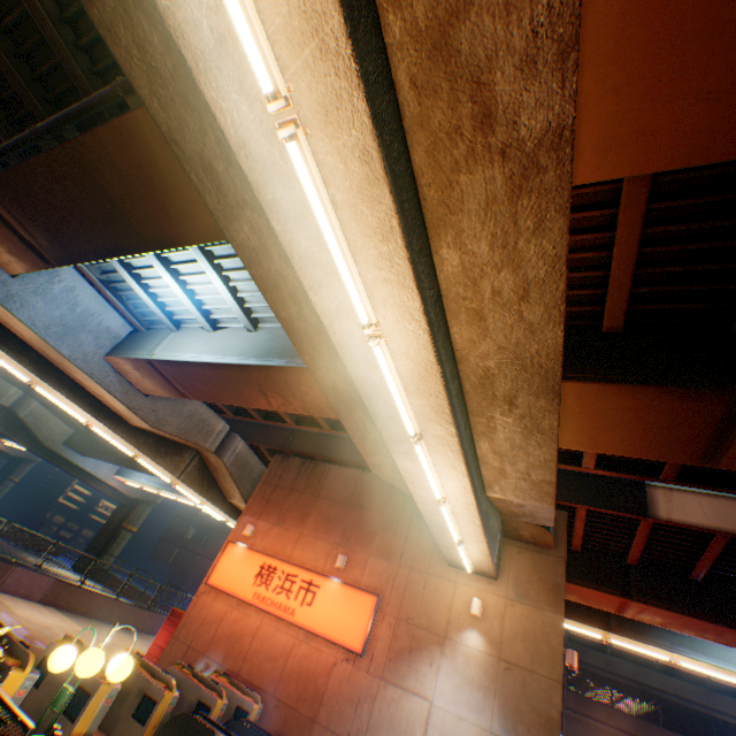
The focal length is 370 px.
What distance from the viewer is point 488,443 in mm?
6953

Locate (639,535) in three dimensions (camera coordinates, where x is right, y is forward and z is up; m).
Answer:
(8.83, 11.95, -5.43)

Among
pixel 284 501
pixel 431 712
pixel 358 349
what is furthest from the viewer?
pixel 284 501

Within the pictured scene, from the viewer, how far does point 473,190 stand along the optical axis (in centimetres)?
367

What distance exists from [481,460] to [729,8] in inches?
261

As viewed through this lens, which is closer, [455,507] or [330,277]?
[330,277]

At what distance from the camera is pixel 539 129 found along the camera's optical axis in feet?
10.2

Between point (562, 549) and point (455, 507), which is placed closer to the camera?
point (455, 507)

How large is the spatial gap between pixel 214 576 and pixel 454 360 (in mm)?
13650

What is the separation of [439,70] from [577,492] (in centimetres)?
1296

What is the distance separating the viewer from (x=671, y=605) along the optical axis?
39.9 feet

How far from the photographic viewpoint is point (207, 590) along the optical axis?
45.6ft

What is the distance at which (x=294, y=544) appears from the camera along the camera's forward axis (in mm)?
14047

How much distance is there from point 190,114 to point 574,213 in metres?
5.41

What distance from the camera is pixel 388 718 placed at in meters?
9.82

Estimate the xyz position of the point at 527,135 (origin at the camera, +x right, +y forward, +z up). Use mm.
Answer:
(1377, 3182, 2013)

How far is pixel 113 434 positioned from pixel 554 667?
1678cm

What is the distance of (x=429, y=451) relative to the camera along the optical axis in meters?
6.68

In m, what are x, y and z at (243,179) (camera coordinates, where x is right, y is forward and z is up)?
(-1.53, 4.52, 2.31)

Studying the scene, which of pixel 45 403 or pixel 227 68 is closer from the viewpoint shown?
pixel 227 68

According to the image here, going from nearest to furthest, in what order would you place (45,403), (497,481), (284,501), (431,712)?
(497,481) < (431,712) < (284,501) < (45,403)

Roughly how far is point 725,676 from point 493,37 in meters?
23.6

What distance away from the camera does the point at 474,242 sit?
4074 mm
